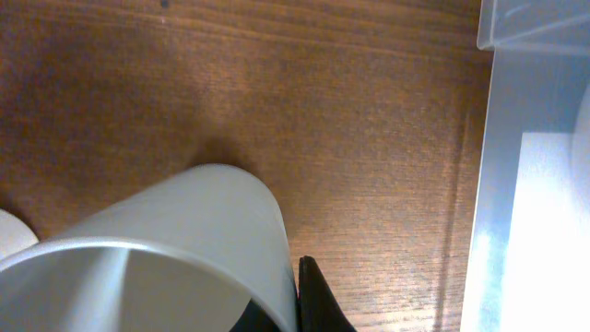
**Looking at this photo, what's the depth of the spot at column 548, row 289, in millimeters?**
Approximately 171 millimeters.

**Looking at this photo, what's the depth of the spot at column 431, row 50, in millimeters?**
Close to 149 millimeters.

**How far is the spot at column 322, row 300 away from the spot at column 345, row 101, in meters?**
It's about 0.104 meters.

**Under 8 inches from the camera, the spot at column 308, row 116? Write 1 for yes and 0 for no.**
1

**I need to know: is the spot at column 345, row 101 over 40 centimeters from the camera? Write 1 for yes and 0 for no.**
0

